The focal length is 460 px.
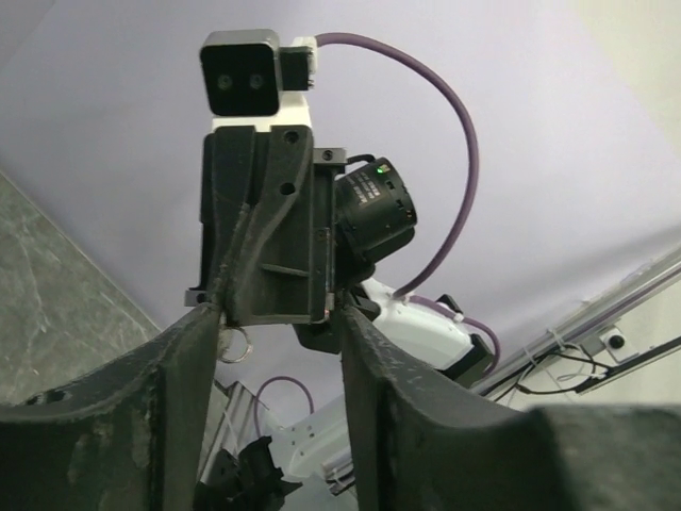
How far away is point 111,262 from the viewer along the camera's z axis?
0.848m

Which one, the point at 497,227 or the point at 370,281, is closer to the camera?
the point at 370,281

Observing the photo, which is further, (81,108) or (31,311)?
(81,108)

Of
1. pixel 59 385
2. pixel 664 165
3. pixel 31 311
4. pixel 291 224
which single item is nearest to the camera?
pixel 291 224

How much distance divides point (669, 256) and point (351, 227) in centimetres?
76.3

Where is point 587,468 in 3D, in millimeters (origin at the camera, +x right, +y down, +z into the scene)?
(17, 15, 33)

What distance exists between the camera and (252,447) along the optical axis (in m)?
0.633

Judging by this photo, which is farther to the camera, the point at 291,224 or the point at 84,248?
the point at 84,248

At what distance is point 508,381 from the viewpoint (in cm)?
89.1

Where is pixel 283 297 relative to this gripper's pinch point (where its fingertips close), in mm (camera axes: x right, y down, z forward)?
(-8, 2, 75)

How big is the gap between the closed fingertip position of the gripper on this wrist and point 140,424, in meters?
0.076

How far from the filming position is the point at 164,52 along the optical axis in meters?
0.748

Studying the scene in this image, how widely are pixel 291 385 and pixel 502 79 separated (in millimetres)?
685

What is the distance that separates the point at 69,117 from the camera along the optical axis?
0.776 metres

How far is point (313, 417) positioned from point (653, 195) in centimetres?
68.3

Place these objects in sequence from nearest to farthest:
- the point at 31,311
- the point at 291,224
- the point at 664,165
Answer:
the point at 291,224
the point at 31,311
the point at 664,165

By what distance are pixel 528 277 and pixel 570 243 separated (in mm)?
92

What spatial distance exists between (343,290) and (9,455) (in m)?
0.310

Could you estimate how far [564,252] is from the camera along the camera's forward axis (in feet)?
2.804

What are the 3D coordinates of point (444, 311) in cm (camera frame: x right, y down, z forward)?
(11.3, 6.2, 51.9)

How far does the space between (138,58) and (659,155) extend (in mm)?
885

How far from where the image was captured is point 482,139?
0.797 m

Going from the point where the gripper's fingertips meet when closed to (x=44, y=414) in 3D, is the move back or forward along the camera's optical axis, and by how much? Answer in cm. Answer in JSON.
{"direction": "back", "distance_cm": 9.0}

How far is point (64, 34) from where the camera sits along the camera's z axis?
73.6 cm

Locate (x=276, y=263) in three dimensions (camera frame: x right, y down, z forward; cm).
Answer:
(-3.1, 0.4, 21.7)

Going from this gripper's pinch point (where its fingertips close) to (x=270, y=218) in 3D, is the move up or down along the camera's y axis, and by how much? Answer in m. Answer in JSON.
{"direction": "up", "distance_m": 0.034}

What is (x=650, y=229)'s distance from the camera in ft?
2.764
